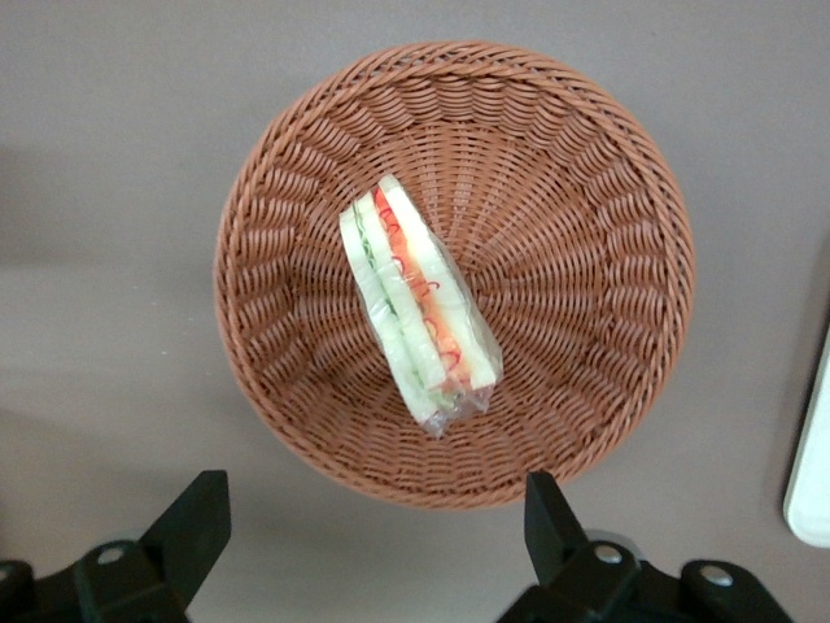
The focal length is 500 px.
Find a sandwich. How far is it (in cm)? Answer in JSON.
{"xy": [418, 308], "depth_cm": 25.9}
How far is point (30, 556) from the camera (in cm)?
43.1
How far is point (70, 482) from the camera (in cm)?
41.1
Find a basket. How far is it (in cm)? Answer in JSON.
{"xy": [584, 260], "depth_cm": 33.9}
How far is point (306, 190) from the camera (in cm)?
32.7
